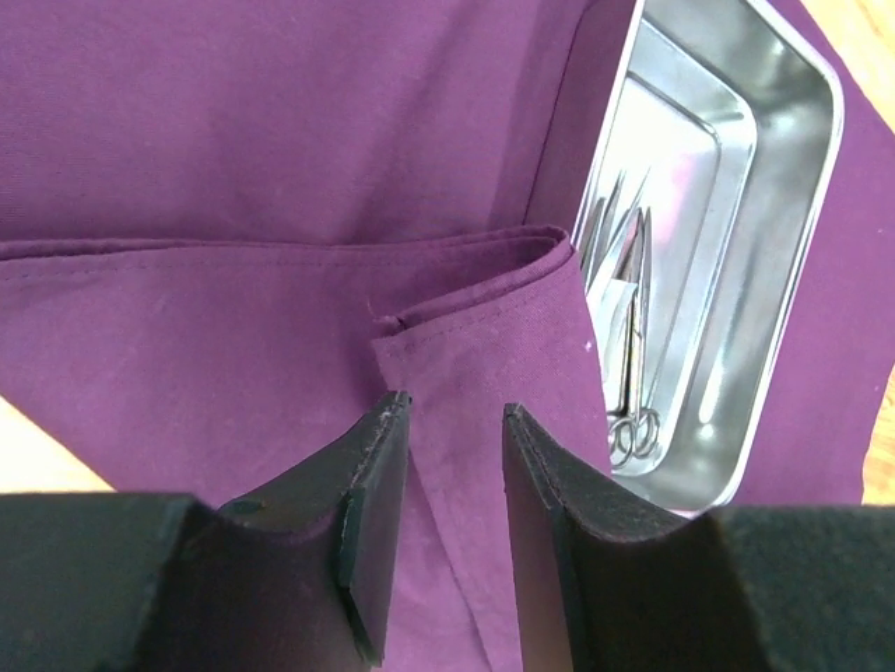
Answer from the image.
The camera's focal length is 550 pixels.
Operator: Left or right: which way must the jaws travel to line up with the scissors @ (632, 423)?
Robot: right
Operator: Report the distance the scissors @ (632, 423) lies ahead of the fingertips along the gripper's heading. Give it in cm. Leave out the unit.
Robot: 8.0
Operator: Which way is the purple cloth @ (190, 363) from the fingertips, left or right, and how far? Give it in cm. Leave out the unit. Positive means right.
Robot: -9.1
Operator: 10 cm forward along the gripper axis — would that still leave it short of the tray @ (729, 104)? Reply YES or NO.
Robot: YES.
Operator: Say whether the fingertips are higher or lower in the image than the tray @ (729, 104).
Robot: Lower.
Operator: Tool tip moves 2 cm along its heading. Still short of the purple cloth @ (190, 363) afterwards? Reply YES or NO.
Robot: YES.
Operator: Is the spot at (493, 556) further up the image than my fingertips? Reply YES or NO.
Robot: NO.
